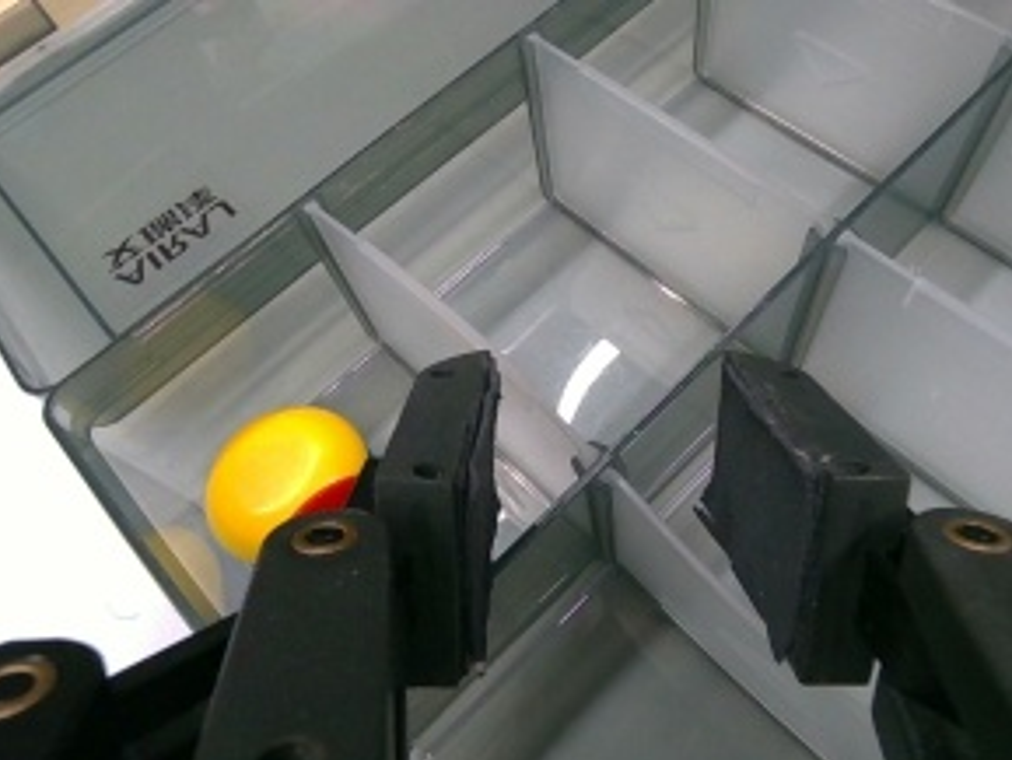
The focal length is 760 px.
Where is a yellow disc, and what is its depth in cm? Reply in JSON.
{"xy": [292, 460], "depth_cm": 12.7}
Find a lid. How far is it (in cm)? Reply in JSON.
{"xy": [117, 134], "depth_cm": 18.8}
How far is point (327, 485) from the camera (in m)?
0.12
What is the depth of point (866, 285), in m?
0.11
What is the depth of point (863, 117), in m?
0.15
